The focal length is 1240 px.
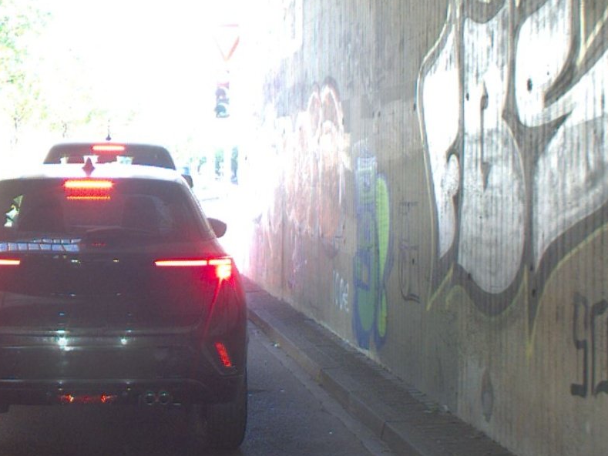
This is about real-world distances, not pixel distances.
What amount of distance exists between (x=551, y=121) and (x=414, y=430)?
6.54 ft

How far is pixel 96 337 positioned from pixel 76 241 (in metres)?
0.49

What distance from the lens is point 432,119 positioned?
26.9 ft

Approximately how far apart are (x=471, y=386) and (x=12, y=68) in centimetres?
5550

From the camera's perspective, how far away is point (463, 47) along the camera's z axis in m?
7.64

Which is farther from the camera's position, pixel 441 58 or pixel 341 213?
pixel 341 213

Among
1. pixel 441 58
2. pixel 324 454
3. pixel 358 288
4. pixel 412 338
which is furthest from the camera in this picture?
pixel 358 288

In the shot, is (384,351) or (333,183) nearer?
(384,351)

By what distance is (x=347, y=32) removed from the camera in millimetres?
10852

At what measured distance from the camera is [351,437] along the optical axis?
7.45m

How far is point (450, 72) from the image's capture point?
7881mm

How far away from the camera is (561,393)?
20.2 feet

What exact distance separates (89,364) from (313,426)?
126cm

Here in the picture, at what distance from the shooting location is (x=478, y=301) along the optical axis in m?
7.39

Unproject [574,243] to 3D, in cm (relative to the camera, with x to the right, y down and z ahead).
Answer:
(125, 7, 601)

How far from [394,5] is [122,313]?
12.7ft

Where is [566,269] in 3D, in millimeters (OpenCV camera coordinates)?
(1227, 183, 6098)

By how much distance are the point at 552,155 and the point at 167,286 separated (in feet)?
6.53

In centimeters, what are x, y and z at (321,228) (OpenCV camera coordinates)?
(17, 0, 1208)

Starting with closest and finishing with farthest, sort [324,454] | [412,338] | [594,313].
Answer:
[594,313], [324,454], [412,338]

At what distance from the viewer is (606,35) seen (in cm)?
561

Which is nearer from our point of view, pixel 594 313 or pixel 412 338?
pixel 594 313

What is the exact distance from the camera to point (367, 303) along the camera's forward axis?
10.2 m
